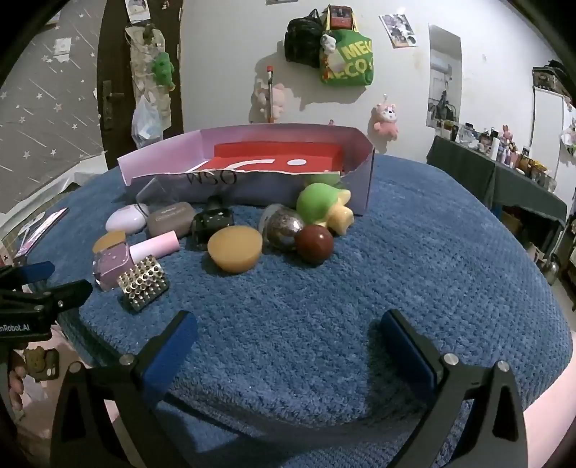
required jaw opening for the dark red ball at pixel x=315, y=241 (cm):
2.5
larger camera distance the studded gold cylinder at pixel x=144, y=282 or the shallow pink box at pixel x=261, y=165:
shallow pink box
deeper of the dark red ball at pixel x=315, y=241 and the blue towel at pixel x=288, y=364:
dark red ball
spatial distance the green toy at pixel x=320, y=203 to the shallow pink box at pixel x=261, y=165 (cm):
22.7
